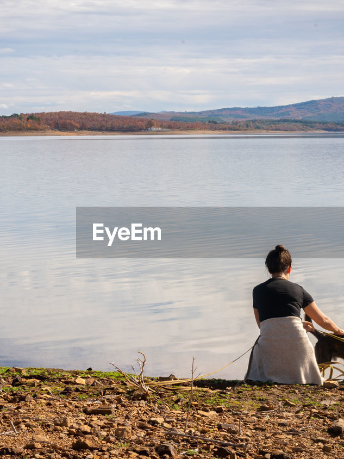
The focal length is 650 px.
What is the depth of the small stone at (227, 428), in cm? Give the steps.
Edges: (217, 426), (238, 429)
Real span: about 14.3 cm
Span in pixels = sqrt((238 - 217)^2 + (429 - 426)^2) = 21 px
Depth = focal length * real span / span in pixels = 650 * 14.3 / 21 = 442.6 cm
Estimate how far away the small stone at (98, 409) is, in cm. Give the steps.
Edges: (83, 410), (114, 410)
Real span: about 22.3 cm
Span in pixels = 114 - 83 = 31 px
Depth = focal length * real span / span in pixels = 650 * 22.3 / 31 = 467.6 cm
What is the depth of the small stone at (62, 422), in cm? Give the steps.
Edges: (53, 420), (73, 423)
Real span: about 12.9 cm
Span in pixels = sqrt((73 - 53)^2 + (423 - 420)^2) = 20 px
Depth = focal length * real span / span in pixels = 650 * 12.9 / 20 = 419.2 cm
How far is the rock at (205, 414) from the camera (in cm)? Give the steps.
Edges: (197, 412), (217, 414)
Real span: about 14.7 cm
Span in pixels = sqrt((217 - 197)^2 + (414 - 412)^2) = 20 px
Depth = focal length * real span / span in pixels = 650 * 14.7 / 20 = 477.8 cm
